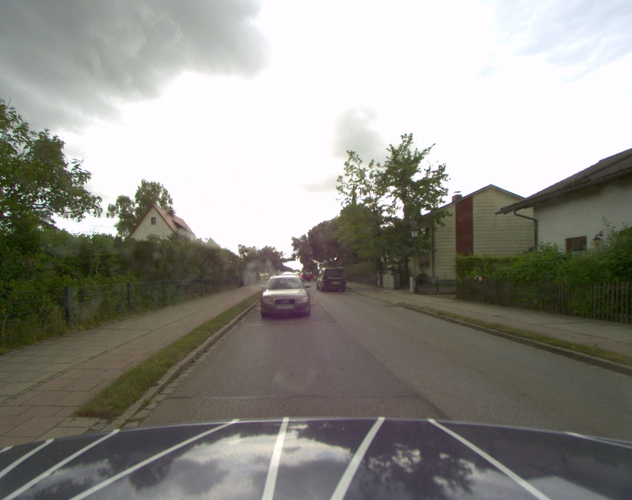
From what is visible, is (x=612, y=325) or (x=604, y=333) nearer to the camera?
(x=604, y=333)

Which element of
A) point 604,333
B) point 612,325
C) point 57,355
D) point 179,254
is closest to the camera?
point 57,355

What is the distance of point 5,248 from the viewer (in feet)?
21.4

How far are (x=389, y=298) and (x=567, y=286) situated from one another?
908cm

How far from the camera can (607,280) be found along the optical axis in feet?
26.1

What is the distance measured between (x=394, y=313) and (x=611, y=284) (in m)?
5.75

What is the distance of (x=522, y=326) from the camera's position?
8.18 m

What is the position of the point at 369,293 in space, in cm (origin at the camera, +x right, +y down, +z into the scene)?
(381, 327, 2121)

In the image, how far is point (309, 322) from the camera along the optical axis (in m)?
9.03

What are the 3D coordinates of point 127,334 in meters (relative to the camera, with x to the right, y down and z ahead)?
(-4.82, 2.14, 6.54)

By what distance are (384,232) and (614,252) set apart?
20.5 metres

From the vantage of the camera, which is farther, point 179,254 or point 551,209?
point 551,209

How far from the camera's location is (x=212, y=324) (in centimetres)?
790

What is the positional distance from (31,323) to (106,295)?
295 cm

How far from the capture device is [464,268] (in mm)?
18778

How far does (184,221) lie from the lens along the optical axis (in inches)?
1561

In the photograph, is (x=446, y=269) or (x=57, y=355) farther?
(x=446, y=269)

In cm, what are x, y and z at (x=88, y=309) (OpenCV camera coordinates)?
(-629, 162, 701)

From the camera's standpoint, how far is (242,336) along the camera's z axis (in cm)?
721

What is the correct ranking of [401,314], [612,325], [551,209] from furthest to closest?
[551,209], [401,314], [612,325]

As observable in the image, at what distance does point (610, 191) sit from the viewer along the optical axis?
41.3 feet

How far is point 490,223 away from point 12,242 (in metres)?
30.4

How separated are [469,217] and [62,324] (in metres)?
28.4
